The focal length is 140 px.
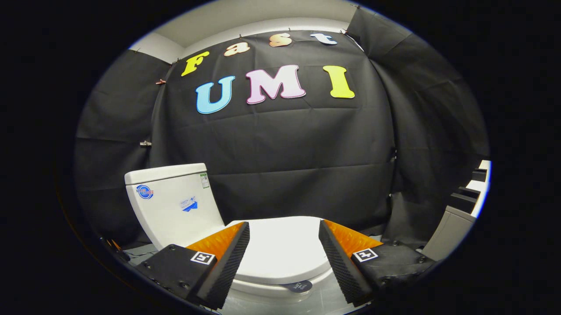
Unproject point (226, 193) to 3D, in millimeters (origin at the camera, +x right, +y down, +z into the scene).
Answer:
(-391, 262, 869)

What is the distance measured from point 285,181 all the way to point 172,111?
116.1 centimetres

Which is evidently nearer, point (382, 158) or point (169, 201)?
point (169, 201)

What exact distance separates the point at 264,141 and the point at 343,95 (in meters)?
0.59

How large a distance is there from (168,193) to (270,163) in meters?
0.58

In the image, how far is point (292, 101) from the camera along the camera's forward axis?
2.521ft

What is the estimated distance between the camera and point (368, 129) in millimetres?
740

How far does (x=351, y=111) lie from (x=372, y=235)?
1.10m

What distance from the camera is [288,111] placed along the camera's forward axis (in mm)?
778

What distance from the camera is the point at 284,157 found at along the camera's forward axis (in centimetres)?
81.0

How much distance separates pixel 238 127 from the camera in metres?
0.82

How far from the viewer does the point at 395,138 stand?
2.352ft

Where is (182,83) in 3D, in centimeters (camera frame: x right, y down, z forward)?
(-92.9, -79.9, 83.2)

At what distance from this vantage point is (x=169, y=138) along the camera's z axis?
88.1 centimetres

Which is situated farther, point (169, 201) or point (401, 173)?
point (401, 173)

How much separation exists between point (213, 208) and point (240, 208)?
345 millimetres

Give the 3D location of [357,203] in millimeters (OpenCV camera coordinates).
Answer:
(480, 332, 797)

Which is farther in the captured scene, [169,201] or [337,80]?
[337,80]

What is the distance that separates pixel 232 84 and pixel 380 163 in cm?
116.4

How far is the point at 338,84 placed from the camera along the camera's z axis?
28.60 inches

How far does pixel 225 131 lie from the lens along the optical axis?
82.6 cm
